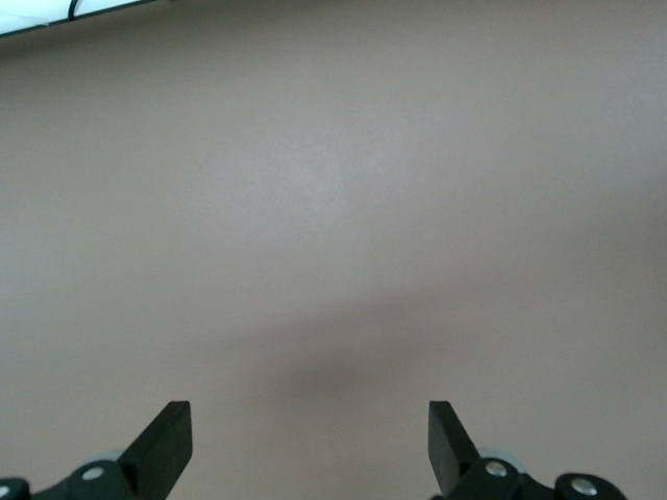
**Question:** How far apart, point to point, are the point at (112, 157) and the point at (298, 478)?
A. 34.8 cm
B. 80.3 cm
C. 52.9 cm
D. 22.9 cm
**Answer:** C.

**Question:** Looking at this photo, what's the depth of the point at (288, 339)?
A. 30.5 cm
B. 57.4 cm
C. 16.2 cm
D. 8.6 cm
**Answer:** B.

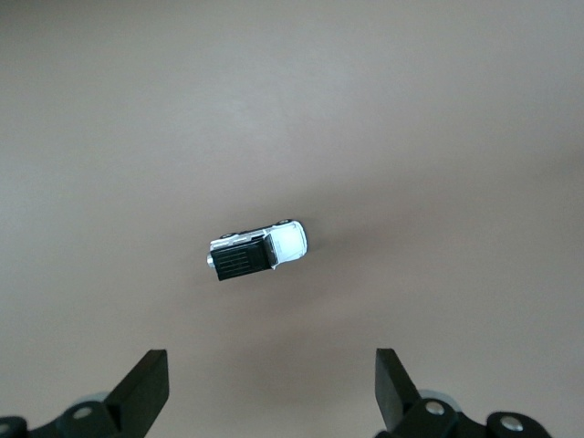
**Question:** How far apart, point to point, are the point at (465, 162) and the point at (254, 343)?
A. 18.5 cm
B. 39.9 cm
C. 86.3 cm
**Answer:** B.

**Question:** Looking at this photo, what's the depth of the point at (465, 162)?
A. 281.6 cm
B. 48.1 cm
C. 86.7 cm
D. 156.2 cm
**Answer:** B.

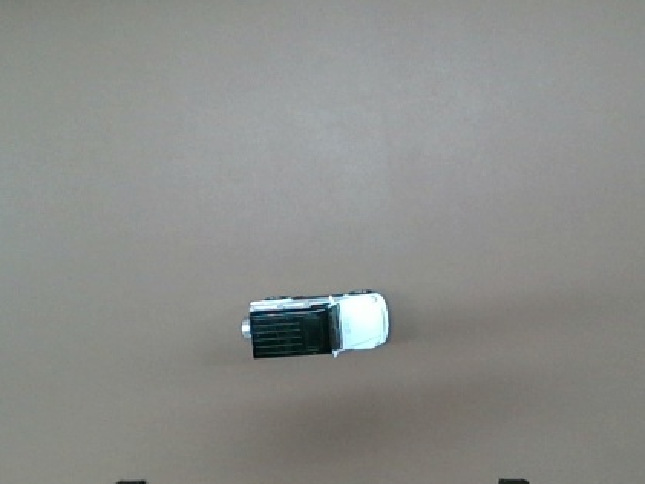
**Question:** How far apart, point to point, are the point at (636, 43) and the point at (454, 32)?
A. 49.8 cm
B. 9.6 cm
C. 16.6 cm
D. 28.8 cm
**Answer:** C.

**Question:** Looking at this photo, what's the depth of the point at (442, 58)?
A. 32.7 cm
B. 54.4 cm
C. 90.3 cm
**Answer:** B.

